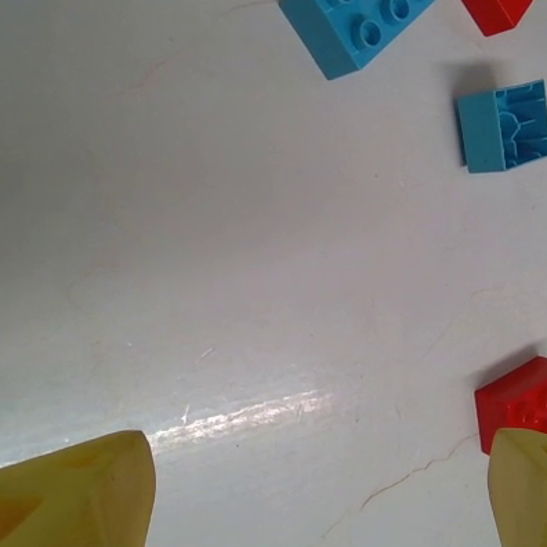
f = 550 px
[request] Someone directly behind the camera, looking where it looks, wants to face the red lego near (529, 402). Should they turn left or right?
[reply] Right
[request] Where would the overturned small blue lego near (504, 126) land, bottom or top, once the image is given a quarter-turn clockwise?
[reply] Bottom
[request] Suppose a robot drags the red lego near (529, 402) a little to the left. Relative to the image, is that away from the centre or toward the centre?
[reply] Toward the centre
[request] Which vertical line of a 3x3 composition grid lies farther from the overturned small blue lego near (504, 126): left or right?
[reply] Left
